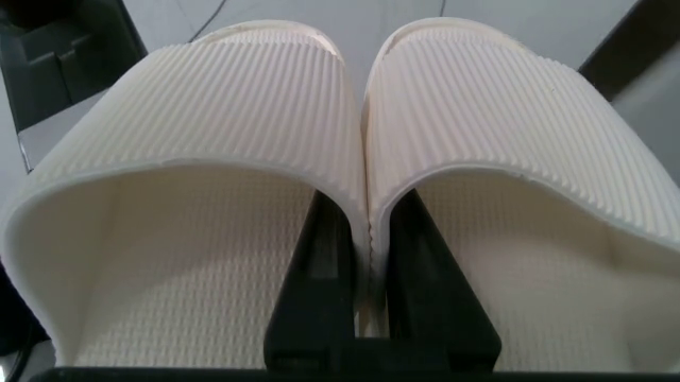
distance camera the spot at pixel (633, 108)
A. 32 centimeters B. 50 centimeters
A
